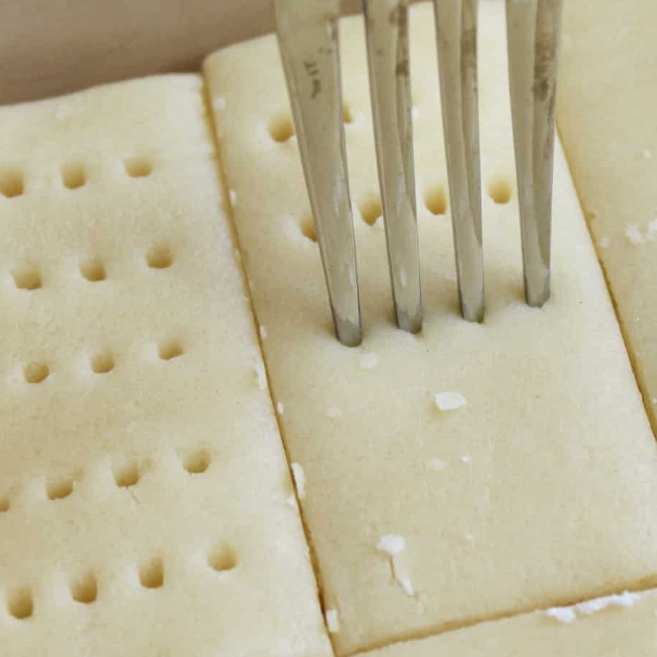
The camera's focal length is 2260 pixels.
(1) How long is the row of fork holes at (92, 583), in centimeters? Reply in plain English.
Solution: 2.2 cm.
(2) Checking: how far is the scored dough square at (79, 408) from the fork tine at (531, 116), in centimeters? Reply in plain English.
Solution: It's about 5.2 cm.
